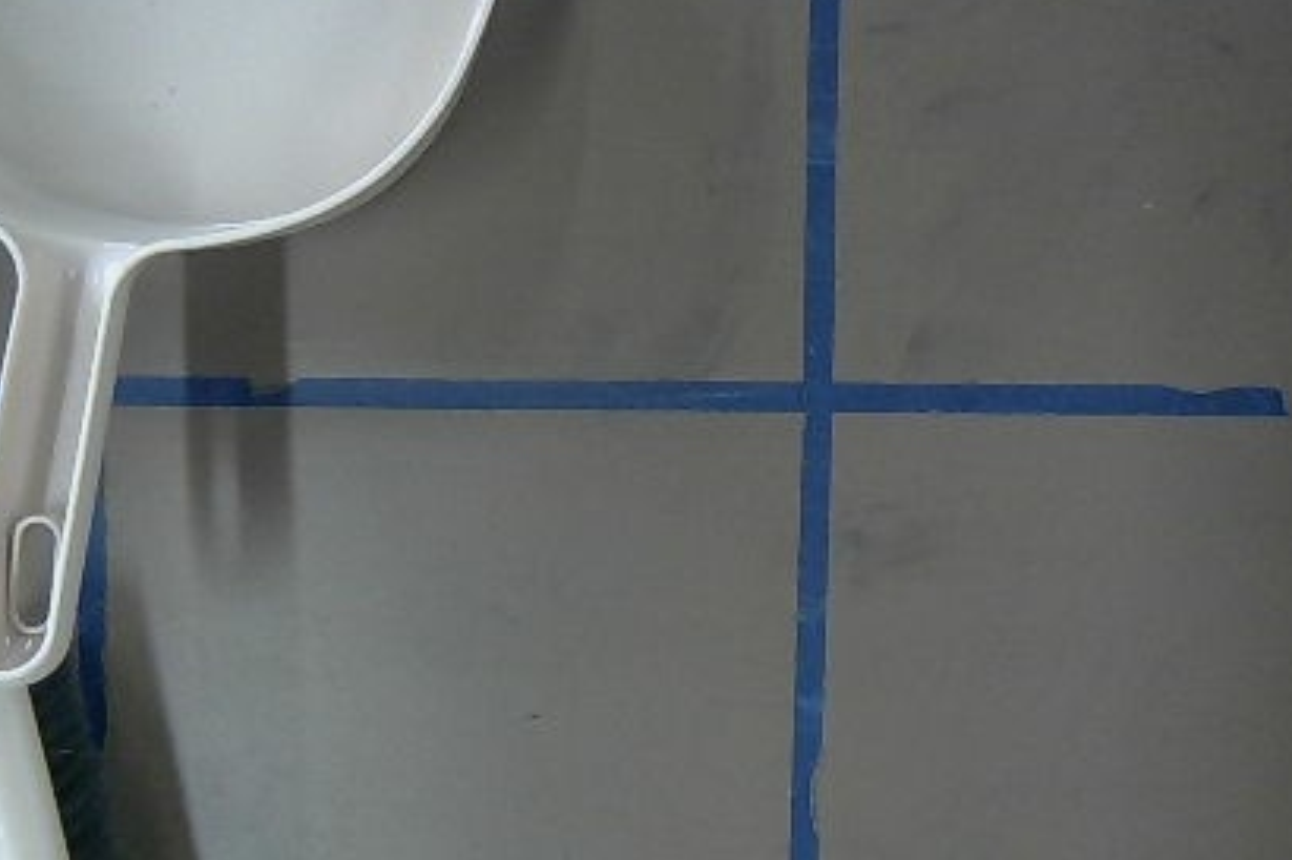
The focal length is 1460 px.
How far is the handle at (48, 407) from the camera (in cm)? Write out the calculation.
True size ≈ 12.8 cm
Opposite edges: (3, 677), (76, 249)
Size in the image = √((76 - 3)² + (677 - 249)²) = 434 px
Depth = focal length · true size / size in the image = 1460 · 12.8 / 434 = 43.1 cm
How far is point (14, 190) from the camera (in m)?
0.486
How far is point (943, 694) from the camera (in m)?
0.492
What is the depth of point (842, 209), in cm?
48.1
